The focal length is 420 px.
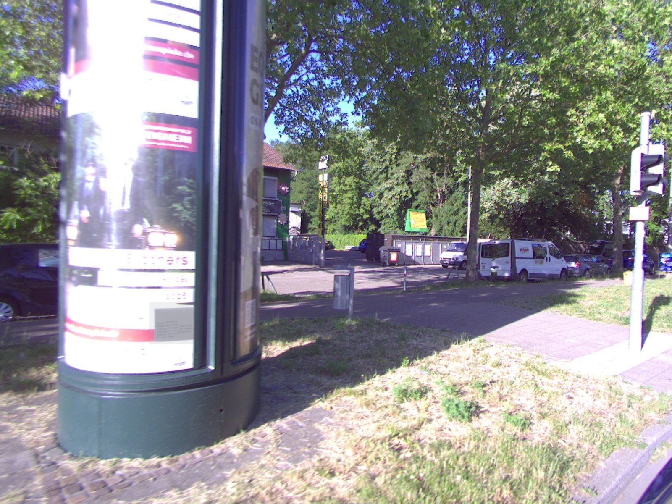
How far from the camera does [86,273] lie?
295 cm

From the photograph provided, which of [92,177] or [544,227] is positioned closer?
[92,177]

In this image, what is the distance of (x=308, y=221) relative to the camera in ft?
243

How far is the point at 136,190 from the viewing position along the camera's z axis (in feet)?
9.35

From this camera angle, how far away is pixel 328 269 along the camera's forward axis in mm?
25104

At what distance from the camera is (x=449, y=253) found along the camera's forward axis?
2983cm

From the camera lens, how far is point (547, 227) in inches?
1812

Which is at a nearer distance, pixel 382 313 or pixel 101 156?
pixel 101 156

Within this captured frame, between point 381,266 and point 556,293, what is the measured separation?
16675 mm

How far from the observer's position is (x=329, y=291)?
14539mm

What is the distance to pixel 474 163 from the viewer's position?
1488 centimetres

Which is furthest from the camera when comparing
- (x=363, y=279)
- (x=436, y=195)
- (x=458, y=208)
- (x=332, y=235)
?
(x=332, y=235)

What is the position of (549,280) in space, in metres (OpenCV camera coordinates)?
(9.02, 1.17, 17.19)

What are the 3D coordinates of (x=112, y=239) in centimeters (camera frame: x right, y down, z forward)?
(-150, -8, 287)

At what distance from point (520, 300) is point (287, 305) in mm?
5950

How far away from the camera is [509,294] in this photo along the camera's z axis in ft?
39.3

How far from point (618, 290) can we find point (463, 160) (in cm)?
658

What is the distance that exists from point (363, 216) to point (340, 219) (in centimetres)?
315

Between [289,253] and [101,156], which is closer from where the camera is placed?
[101,156]

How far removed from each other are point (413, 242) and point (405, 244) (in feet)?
2.76

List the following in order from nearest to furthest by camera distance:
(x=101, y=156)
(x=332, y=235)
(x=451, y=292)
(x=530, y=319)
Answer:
(x=101, y=156) → (x=530, y=319) → (x=451, y=292) → (x=332, y=235)

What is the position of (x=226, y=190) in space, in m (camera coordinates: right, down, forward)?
(-0.78, -0.42, 3.02)

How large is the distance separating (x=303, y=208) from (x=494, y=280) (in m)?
56.3
